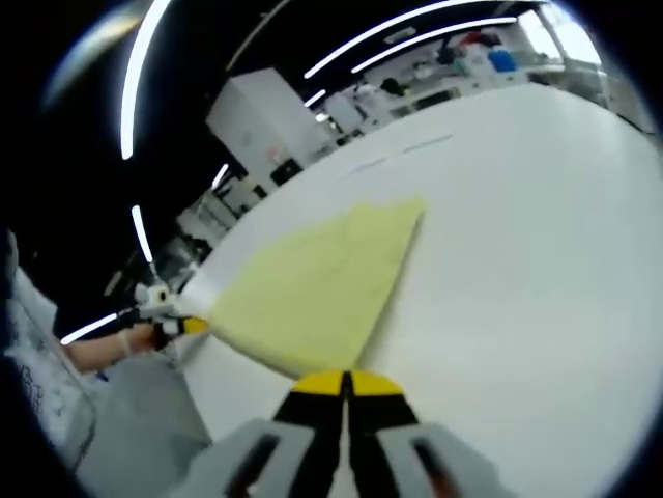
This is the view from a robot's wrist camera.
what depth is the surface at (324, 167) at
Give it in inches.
33.7
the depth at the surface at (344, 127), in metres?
2.136
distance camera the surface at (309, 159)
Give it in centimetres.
265.4
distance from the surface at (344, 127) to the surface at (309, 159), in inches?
28.2
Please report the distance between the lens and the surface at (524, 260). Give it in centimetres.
10.8
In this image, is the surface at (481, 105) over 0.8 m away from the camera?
No.
